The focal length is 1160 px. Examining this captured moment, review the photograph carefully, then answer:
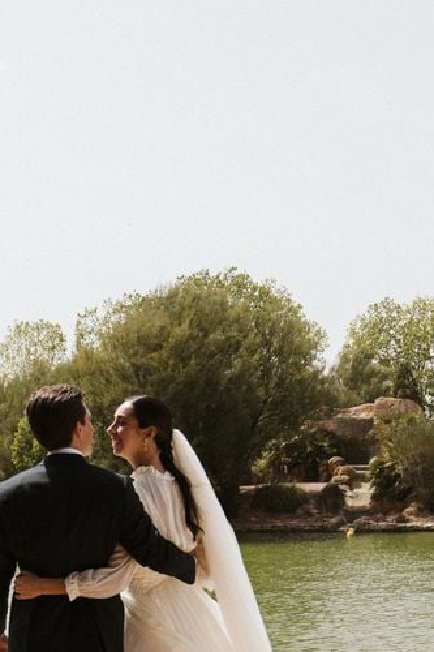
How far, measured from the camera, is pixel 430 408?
212 feet

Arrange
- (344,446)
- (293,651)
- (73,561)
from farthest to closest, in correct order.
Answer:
(344,446), (293,651), (73,561)

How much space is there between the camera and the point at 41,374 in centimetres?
4967

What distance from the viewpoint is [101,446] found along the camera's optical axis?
4166cm

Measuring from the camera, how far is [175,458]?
15.4ft

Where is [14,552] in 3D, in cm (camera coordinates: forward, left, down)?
(429, 76, 85)

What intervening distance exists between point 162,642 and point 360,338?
76.5 meters

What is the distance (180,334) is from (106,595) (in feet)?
123

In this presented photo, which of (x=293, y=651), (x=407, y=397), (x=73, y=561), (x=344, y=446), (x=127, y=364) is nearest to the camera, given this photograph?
(x=73, y=561)

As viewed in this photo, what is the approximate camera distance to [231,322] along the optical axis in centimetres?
4381

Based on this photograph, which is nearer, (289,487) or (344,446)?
(289,487)

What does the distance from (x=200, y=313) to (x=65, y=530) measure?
3919 cm

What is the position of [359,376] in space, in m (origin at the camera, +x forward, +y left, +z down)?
(72.72, -8.84, 3.17)

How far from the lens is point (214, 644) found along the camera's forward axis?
4655 millimetres

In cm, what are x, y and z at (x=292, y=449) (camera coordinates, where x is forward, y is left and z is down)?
(4877, -319, 520)

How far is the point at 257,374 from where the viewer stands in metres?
43.2

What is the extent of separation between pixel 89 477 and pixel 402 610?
1613 centimetres

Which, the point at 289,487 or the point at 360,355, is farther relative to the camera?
the point at 360,355

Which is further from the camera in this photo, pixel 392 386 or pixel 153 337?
pixel 392 386

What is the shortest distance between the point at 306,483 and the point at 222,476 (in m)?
5.69

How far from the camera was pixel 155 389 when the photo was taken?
41070mm

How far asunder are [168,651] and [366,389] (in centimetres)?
6755

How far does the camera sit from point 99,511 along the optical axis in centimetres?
426
